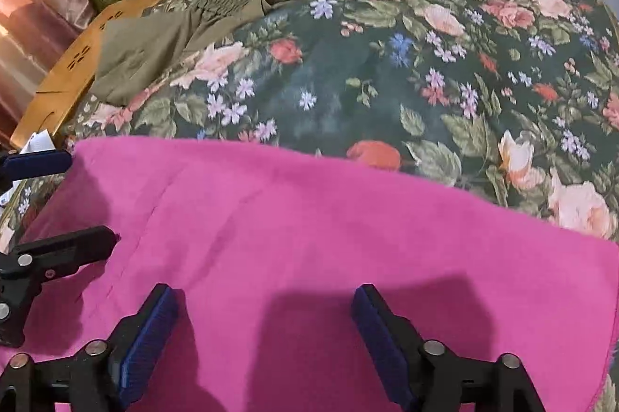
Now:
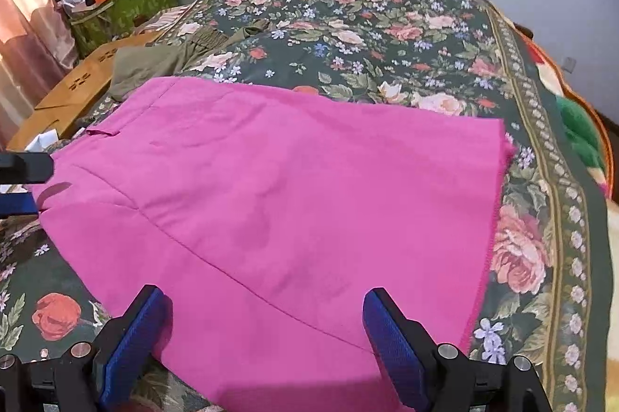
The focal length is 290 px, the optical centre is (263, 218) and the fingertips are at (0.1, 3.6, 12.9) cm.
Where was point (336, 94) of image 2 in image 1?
[432, 169]
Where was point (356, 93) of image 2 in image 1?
[467, 171]
